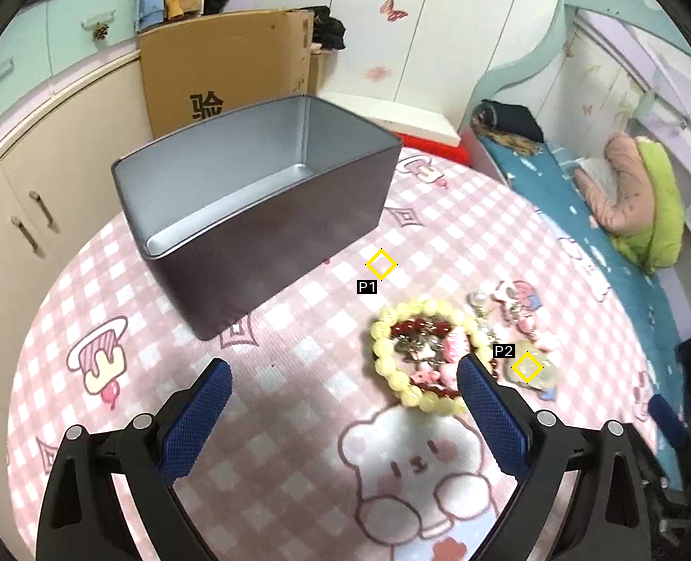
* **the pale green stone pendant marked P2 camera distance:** 148 millimetres.
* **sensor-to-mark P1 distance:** 179 millimetres.
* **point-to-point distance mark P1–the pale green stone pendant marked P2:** 118 millimetres.
